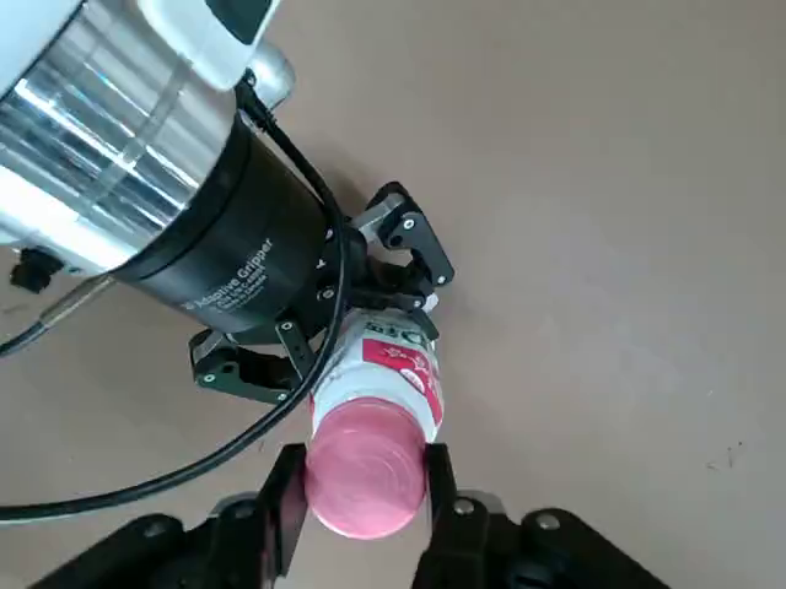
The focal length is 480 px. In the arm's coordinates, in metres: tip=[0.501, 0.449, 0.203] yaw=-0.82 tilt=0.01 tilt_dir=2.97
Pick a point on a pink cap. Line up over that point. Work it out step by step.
Pink cap: pixel (364, 475)
Going straight down, the gripper lands at: (368, 462)
Offset right in the picture ≈ -0.001 m
Offset up in the picture ≈ 0.002 m
Picture right, in the arm's axes = (cos(yaw), sin(yaw)) = (cos(-0.82), sin(-0.82)) = (0.682, -0.731)
Picture up, in the arm's axes = (-sin(yaw), cos(yaw)) = (0.731, 0.682)
Move = offset right × picture right + offset up × picture up = -0.001 × (0.682, -0.731) + 0.002 × (0.731, 0.682) = (0.001, 0.002) m
New position = tip + move = (0.501, 0.449) + (0.001, 0.002) = (0.502, 0.451) m
Length of the move = √(0.001² + 0.002²) = 0.002 m
Already lined up (within 0.02 m)? 0.002 < 0.02, so yes
